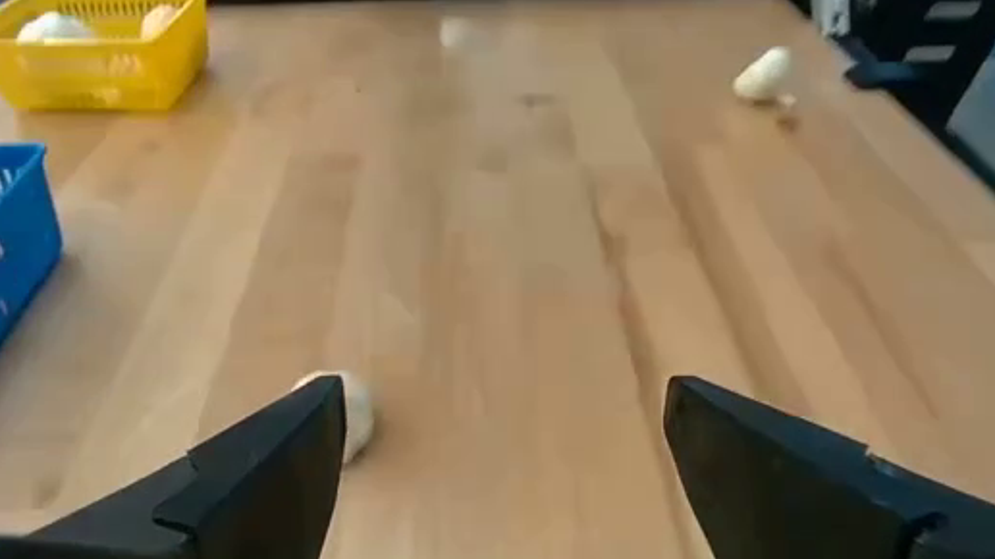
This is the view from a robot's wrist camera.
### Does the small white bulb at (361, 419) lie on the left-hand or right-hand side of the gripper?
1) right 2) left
2) left

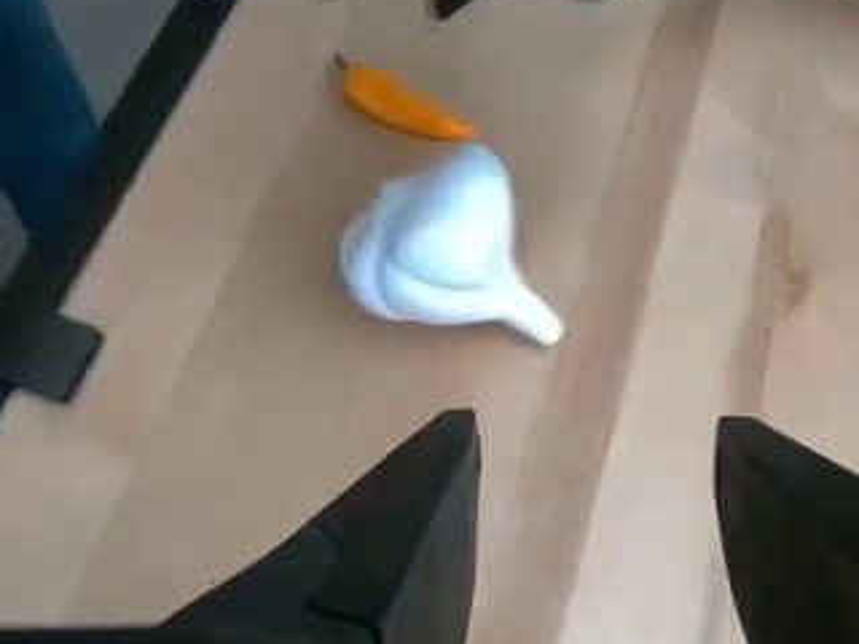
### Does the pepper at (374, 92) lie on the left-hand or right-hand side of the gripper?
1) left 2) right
1) left

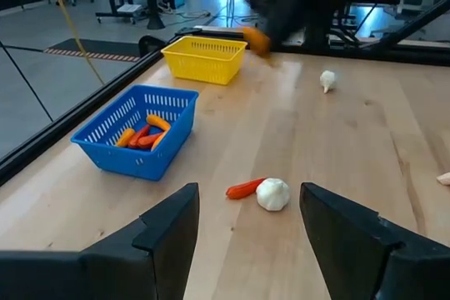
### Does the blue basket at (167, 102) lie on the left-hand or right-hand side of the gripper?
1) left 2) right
1) left

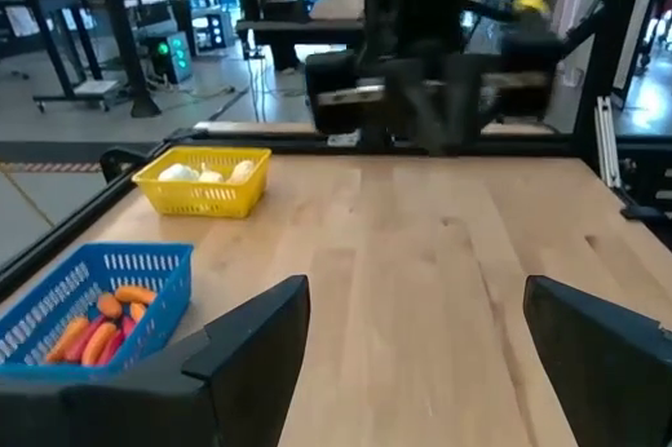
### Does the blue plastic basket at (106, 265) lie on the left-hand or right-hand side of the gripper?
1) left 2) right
1) left

